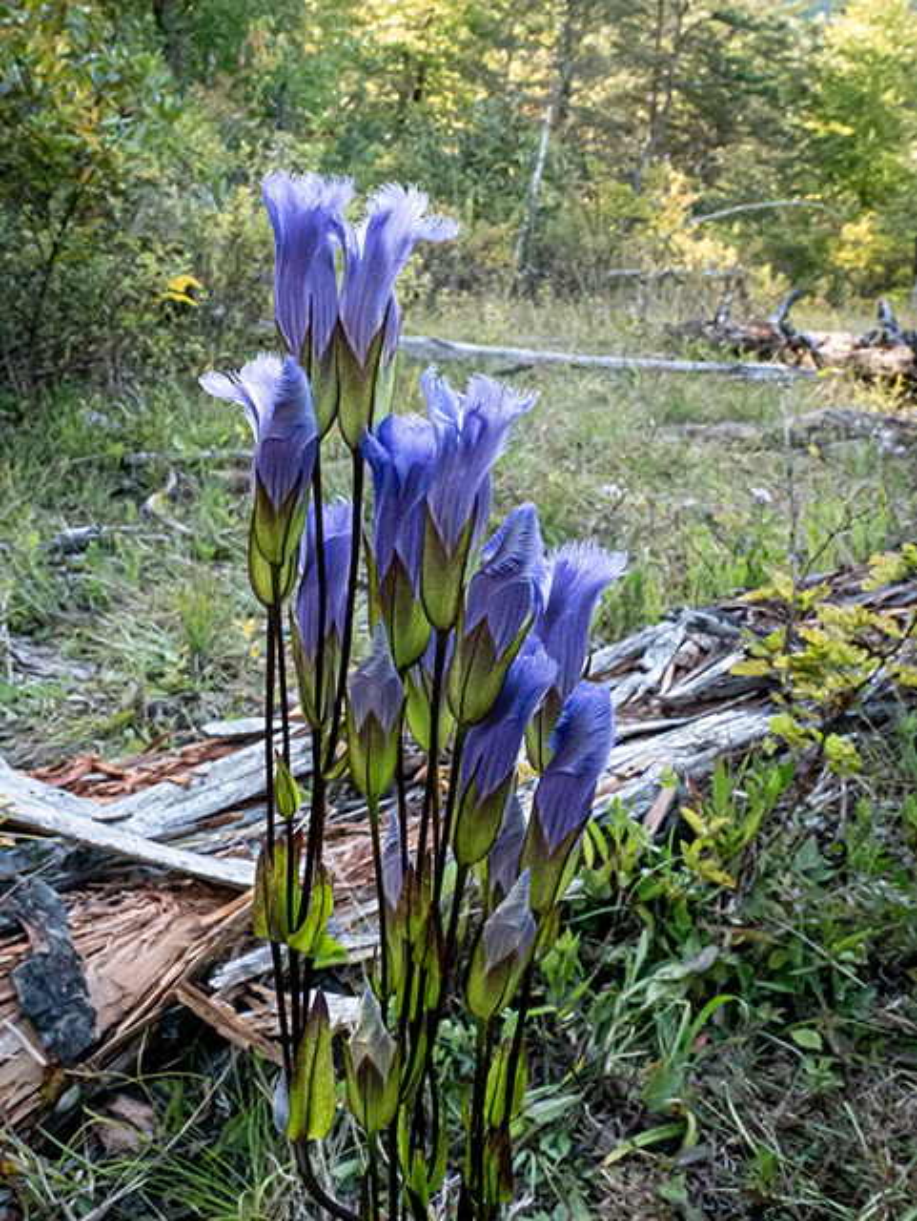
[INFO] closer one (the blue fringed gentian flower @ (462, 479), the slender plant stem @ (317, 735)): The blue fringed gentian flower.
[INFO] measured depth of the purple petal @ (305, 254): 22 centimetres.
